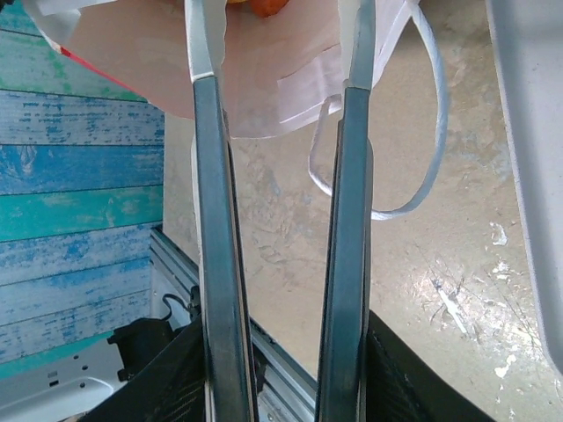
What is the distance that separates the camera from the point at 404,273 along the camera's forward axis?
0.868 feet

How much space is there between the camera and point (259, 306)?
0.43 meters

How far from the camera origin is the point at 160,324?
444 mm

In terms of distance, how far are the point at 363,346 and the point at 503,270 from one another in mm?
176

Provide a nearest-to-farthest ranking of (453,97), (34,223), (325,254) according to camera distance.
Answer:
1. (453,97)
2. (325,254)
3. (34,223)

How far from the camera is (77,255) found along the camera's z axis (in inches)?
25.46

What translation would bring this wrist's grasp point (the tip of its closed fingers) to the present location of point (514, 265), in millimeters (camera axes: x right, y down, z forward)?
(138, 2, 109)

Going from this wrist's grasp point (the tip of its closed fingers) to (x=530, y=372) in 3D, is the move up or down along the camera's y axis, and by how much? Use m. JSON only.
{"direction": "down", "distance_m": 0.065}

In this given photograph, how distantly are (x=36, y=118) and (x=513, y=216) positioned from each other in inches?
25.21

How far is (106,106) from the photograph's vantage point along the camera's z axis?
59.6 centimetres

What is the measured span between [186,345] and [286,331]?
13.36 inches

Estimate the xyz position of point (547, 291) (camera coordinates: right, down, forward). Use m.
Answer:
(0.149, 0.046, 0.191)

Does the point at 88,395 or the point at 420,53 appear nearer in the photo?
the point at 420,53

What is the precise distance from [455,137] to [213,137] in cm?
19.3

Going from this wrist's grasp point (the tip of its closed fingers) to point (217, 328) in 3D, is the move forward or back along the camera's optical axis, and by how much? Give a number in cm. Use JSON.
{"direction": "back", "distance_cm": 2.0}

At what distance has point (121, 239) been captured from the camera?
0.69m

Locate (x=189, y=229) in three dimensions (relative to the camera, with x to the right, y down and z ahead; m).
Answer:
(-0.152, 0.035, 0.570)

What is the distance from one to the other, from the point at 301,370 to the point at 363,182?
13.90 inches

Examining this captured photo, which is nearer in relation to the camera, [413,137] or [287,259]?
[413,137]

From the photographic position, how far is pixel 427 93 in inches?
9.25

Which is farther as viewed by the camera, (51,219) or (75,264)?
(75,264)

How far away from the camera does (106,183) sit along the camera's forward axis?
2.096 feet

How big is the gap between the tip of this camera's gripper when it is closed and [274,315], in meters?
0.32

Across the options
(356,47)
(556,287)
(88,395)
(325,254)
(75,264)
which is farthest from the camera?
(75,264)

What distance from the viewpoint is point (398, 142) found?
0.26 m

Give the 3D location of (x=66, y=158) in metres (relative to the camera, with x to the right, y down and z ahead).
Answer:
(-0.367, -0.086, 0.583)

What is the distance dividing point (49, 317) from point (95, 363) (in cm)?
36.4
